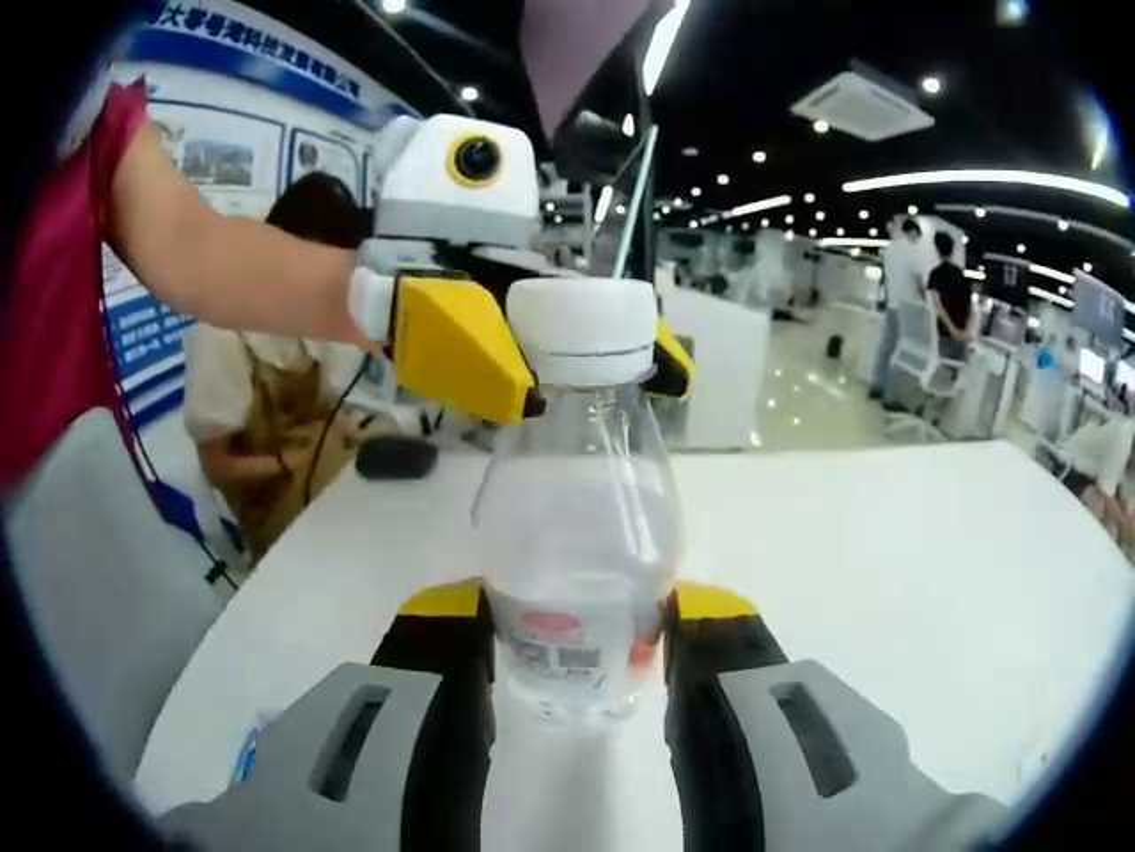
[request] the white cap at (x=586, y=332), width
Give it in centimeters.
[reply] About 3.0 cm.
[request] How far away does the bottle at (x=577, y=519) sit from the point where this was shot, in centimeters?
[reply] Close to 8.0 cm.
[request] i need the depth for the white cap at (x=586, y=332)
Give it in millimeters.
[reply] 72 mm.
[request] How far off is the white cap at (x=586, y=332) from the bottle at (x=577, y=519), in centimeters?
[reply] Around 3.9 cm, point to point.
